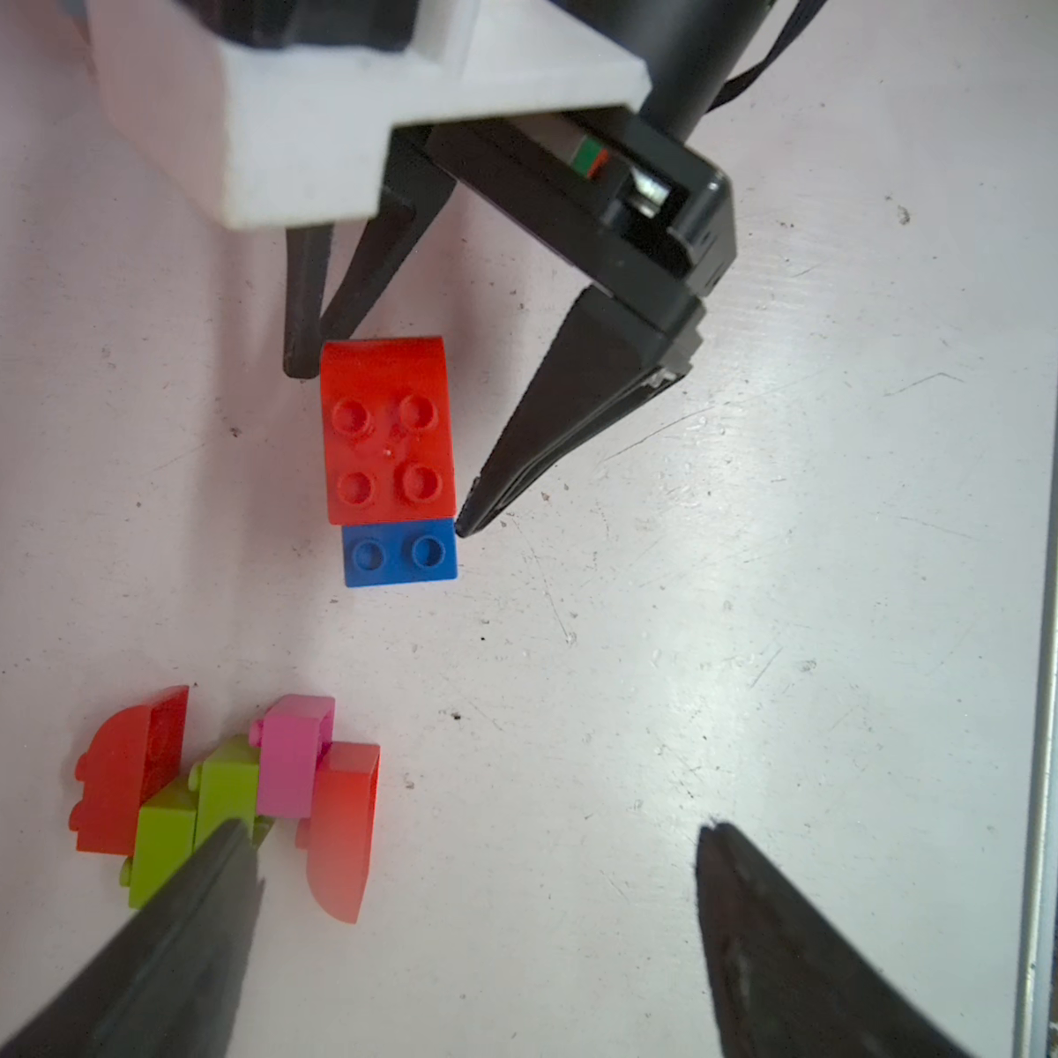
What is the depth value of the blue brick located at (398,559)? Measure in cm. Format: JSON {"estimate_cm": 17.3}
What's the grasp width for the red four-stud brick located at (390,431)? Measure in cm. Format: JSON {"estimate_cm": 3.6}
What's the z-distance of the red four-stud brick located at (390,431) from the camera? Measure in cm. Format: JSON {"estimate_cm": 16.7}
